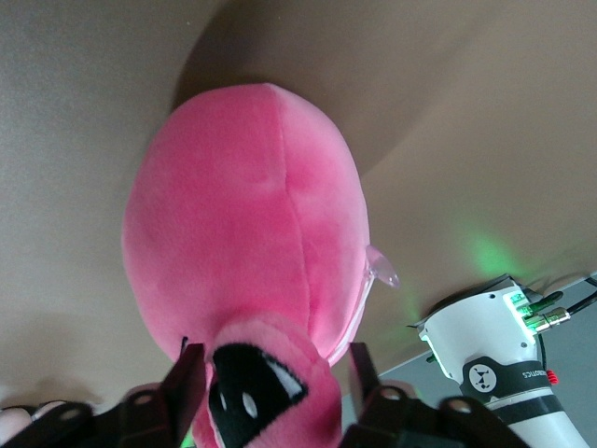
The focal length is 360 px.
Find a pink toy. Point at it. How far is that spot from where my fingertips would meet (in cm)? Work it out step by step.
Where the fingertips would meet: at (276, 357), depth ≈ 16.4 cm
Pink toy: at (245, 232), depth ≈ 15.3 cm
Ahead = object depth - fingertip depth = 15.3 - 16.4 = -1.1 cm
Right of the fingertips ≈ -1.2 cm
Down from the fingertips ≈ -5.7 cm
Straight-line distance = √(ahead² + right² + down²) = √((-1.1)² + (-1.2)² + (-5.7)²) = 5.9 cm
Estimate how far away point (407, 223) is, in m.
0.37
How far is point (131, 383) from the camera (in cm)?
56.4
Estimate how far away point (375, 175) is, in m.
0.30
